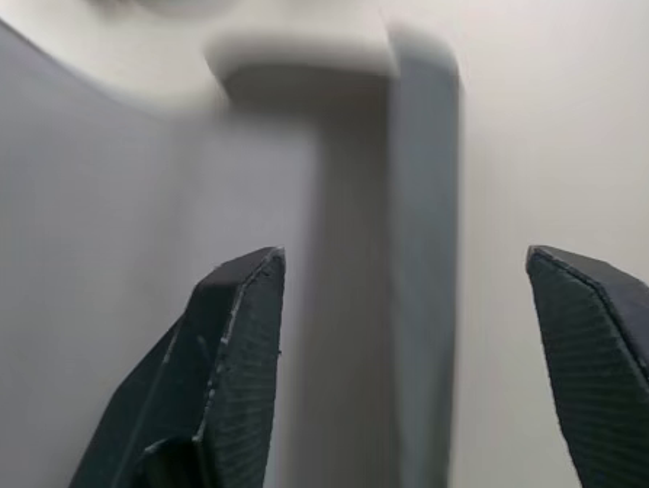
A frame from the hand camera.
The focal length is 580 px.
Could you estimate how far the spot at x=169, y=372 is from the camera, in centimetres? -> 6.7 cm
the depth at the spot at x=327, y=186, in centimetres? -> 13.9 cm
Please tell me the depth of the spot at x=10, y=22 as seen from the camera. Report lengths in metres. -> 0.169 m
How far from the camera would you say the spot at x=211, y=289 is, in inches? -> 3.1 in
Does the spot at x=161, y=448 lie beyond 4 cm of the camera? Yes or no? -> Yes
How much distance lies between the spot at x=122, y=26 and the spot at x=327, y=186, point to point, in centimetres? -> 8.2 cm
